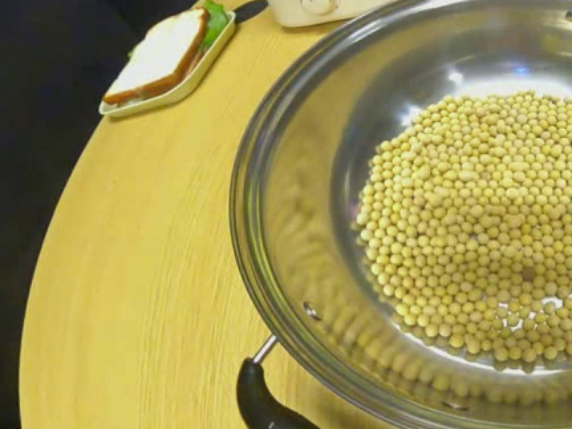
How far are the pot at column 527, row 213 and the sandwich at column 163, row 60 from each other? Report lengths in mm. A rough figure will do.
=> 367 mm.
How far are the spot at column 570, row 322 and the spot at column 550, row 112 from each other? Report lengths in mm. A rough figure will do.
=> 125 mm.
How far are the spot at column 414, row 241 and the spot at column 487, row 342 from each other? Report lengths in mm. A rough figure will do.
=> 61 mm.
